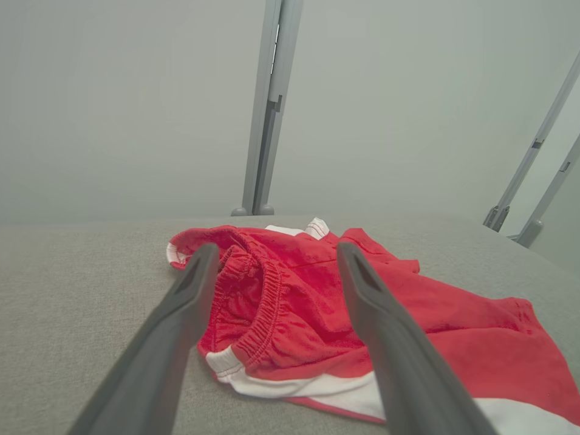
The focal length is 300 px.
At what distance from the camera does the garment @ <319, 314> appear in meters? Tell me briefly.
0.22 metres or so.
Estimate depth: the surface at <535, 115>. Report lengths in meters. Answer in a sentence.
That's 0.97 metres.
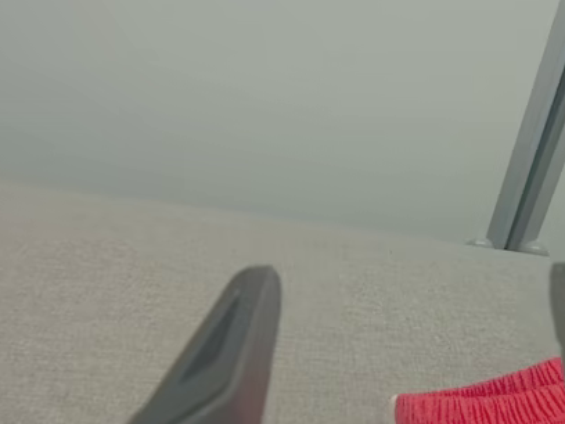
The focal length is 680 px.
At what distance from the camera does the surface at <503, 136> appear in meters? Tell me briefly.
0.71 metres or so.
Estimate depth: the surface at <165, 9>. Report lengths in meters. Answer in a sentence.
That's 0.65 metres.
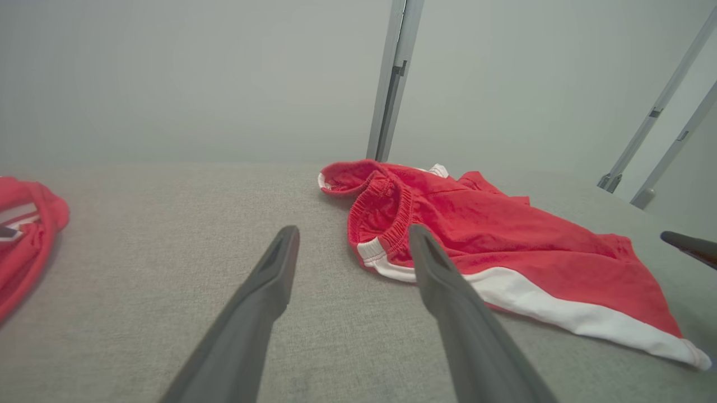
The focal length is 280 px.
At what distance from the camera does the surface at <372, 32> appear in meters? Tell me briefly.
0.57 metres or so.
Estimate depth: the shorts @ <503, 234>. Report lengths in meters. Answer in a sentence.
That's 0.26 metres.
